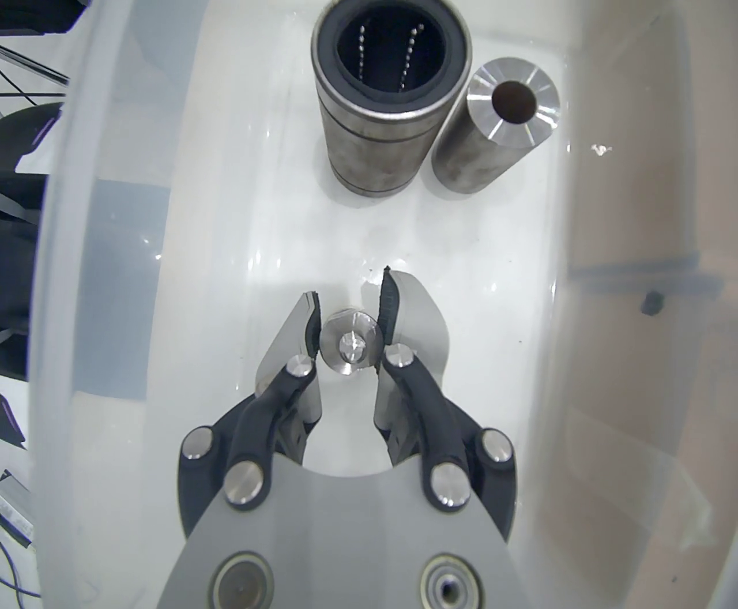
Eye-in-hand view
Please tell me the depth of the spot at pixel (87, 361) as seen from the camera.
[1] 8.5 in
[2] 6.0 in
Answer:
[2] 6.0 in
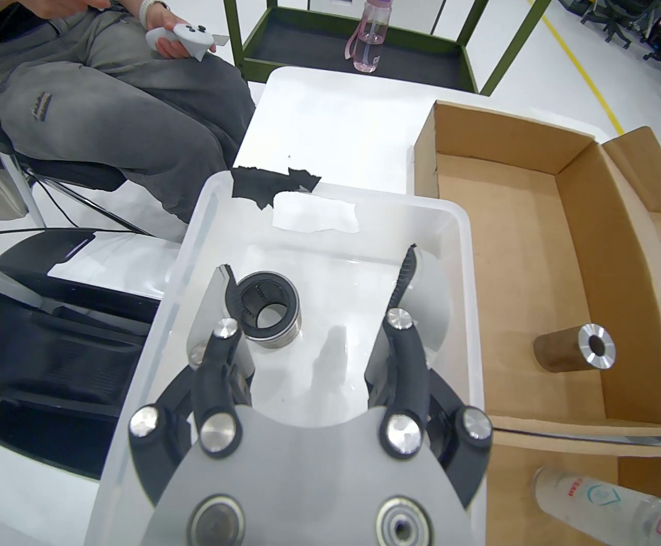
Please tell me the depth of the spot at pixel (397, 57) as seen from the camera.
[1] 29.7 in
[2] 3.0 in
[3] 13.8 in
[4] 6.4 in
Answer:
[1] 29.7 in
